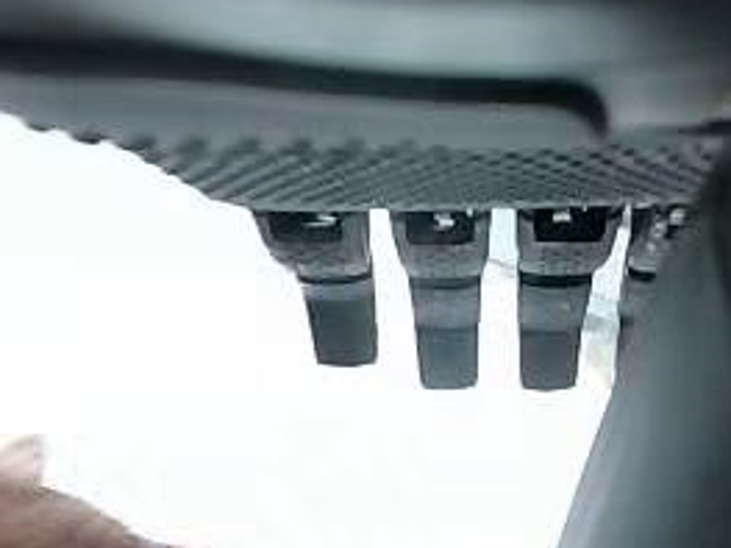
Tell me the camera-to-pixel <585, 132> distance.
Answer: Approx. 63mm.
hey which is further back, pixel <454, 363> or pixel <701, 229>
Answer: Pixel <454, 363>.
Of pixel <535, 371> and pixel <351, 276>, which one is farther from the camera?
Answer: Pixel <535, 371>.
